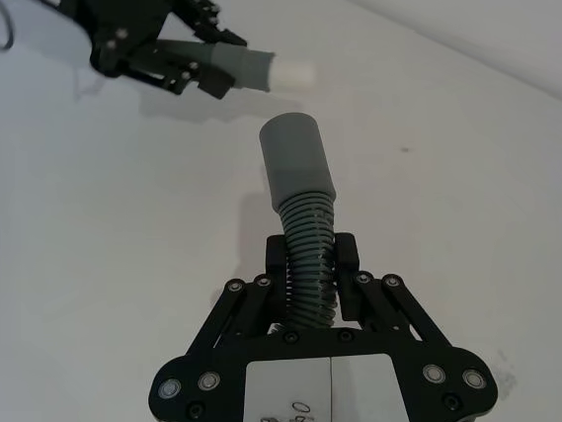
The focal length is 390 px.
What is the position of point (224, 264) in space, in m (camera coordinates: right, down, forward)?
(-0.039, 0.037, 0.272)

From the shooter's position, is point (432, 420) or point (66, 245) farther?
point (66, 245)

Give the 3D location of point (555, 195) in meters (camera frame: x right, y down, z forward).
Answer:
(0.202, -0.012, 0.278)

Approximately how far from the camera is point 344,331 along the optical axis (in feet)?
0.393

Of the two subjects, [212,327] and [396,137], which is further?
[396,137]

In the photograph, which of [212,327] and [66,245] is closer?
[212,327]

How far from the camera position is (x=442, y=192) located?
0.948 ft

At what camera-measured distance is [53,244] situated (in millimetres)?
288

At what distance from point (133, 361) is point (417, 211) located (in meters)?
0.215

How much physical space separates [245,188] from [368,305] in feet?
0.604

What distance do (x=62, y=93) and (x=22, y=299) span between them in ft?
0.652

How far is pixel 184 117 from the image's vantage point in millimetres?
346

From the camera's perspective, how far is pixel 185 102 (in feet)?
1.163

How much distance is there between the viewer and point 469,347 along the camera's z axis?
0.222 meters

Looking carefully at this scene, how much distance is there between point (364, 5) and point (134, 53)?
0.300 m

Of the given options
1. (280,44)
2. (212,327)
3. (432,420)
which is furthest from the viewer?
(280,44)

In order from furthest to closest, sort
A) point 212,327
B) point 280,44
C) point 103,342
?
point 280,44 → point 103,342 → point 212,327

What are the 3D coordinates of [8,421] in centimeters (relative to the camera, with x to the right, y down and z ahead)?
(-15.8, 12.2, 23.1)

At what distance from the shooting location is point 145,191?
0.311 m

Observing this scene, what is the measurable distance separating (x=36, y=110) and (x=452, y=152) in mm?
368

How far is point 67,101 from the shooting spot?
0.361 m

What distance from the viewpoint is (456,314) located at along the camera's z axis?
23.4 centimetres

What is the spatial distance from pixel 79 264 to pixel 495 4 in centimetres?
42.0
